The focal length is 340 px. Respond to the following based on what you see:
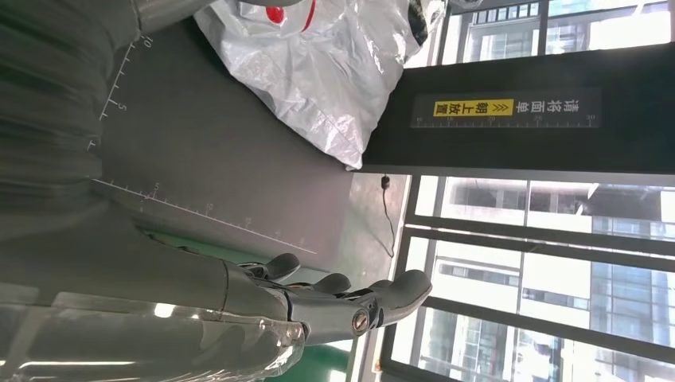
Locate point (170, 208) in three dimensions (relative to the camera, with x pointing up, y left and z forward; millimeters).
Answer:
(-9, 107, 221)

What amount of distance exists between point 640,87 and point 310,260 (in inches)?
13.51

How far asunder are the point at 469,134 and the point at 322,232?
0.187 metres

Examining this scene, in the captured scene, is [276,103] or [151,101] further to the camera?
[276,103]

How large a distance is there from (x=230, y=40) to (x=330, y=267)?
26.3 centimetres

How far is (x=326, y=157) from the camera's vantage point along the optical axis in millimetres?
381

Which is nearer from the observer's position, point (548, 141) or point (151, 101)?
point (151, 101)

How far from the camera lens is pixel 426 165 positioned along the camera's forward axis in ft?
1.211

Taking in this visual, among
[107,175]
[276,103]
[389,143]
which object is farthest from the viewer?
[389,143]

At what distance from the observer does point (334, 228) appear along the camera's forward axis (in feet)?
1.317

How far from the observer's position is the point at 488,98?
357 mm

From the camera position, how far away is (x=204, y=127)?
240mm

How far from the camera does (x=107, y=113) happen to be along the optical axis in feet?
0.610

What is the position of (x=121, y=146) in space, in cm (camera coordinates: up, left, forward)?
(2.8, 12.2, 19.3)

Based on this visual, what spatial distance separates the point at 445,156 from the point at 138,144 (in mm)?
282

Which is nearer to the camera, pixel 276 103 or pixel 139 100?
pixel 139 100

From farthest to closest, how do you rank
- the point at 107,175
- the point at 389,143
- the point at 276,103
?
the point at 389,143, the point at 276,103, the point at 107,175

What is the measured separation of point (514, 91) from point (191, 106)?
306 millimetres

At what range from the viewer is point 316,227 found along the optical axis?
14.52 inches

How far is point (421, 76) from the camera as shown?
398 millimetres

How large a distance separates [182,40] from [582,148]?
1.109 feet

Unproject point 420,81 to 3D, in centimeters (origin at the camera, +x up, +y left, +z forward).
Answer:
(13.2, -9.8, 39.6)

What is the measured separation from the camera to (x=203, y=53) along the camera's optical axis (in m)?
0.236
